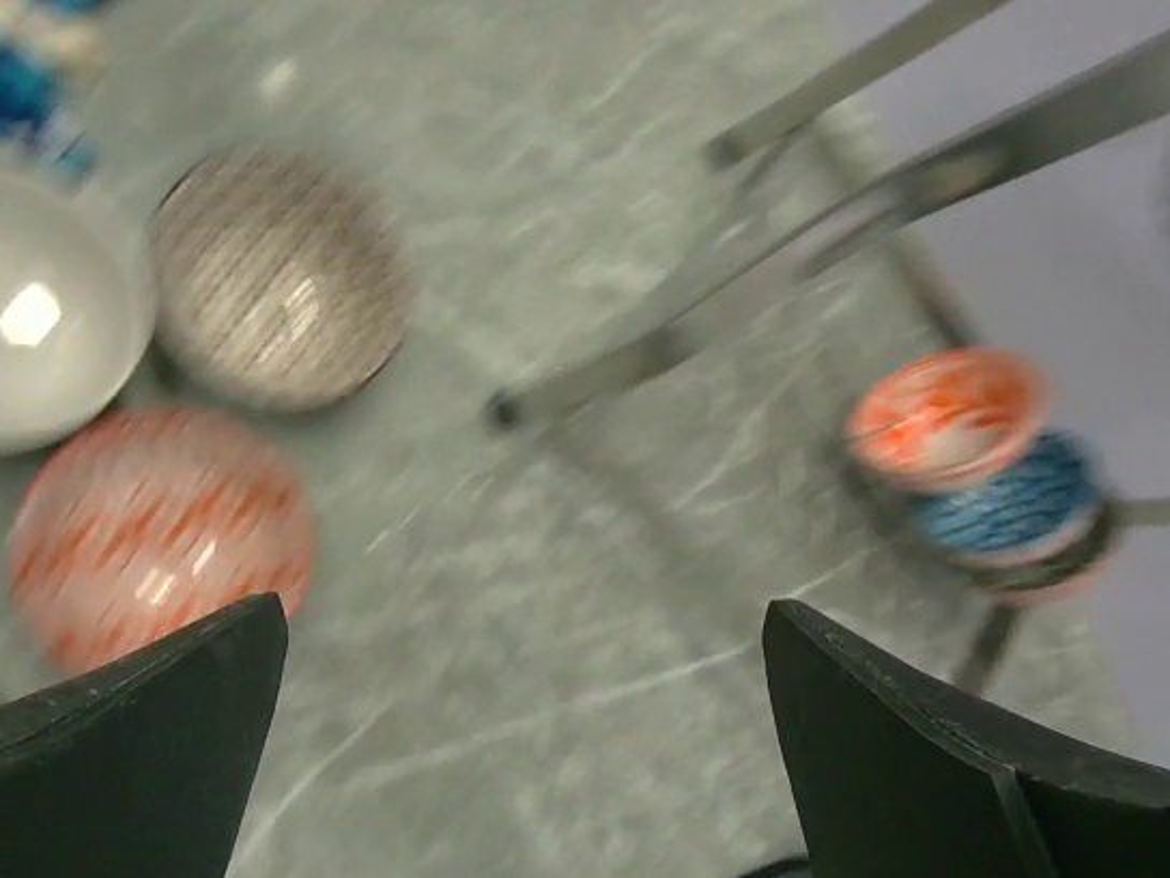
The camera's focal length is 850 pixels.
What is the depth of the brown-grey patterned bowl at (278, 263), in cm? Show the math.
Actual size ≈ 11.7 cm
Edges: (281, 153), (281, 409)
Size in the image = 409 - 153 = 256 px
Depth = focal length × actual size / size in the image = 850 × 11.7 / 256 = 38.8 cm
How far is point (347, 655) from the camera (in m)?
0.45
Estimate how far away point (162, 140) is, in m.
0.42
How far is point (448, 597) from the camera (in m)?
0.48
